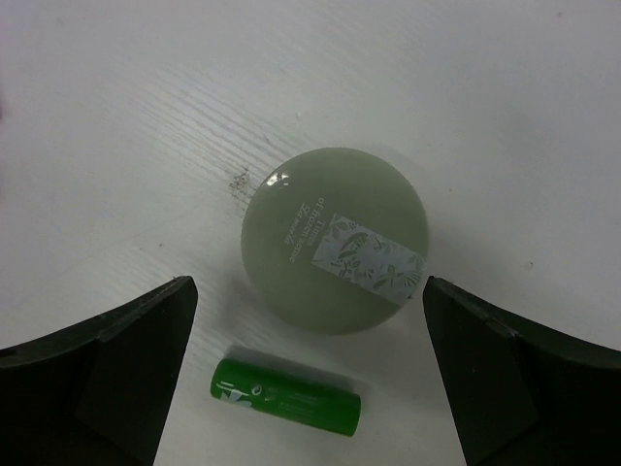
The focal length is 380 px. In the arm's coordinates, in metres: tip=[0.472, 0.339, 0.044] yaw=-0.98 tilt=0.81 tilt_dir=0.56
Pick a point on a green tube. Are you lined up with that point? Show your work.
Green tube: at (286, 396)
Going straight down, the gripper lands at: (307, 283)
Gap right in the picture ≈ -0.010 m
Gap up in the picture ≈ -0.054 m
Picture right, in the arm's axes = (cos(yaw), sin(yaw)) = (cos(-0.98), sin(-0.98)) = (0.557, -0.830)
Picture up, in the arm's axes = (-sin(yaw), cos(yaw)) = (0.830, 0.557)
Move = gap right · picture right + gap up · picture up = -0.010 · (0.557, -0.830) + (-0.054) · (0.830, 0.557) = (-0.050, -0.022) m
New position = tip + move = (0.472, 0.339) + (-0.050, -0.022) = (0.422, 0.317) m
Distance to move = √((-0.050)² + (-0.022)²) = 0.055 m
Lined up (within 0.02 m)? 0.055 ≥ 0.02, so no
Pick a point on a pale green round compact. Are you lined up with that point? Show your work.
Pale green round compact: at (335, 238)
Going straight down, the gripper lands at: (307, 283)
Gap right in the picture ≈ 0.011 m
Gap up in the picture ≈ 0.018 m
Picture right, in the arm's axes = (cos(yaw), sin(yaw)) = (cos(-0.98), sin(-0.98)) = (0.557, -0.830)
Picture up, in the arm's axes = (-sin(yaw), cos(yaw)) = (0.830, 0.557)
Move = gap right · picture right + gap up · picture up = 0.011 · (0.557, -0.830) + 0.018 · (0.830, 0.557) = (0.021, 0.001) m
New position = tip + move = (0.472, 0.339) + (0.021, 0.001) = (0.493, 0.340) m
Distance to move = √(0.021² + 0.001²) = 0.021 m
Lined up (within 0.02 m)? 0.021 ≥ 0.02, so no
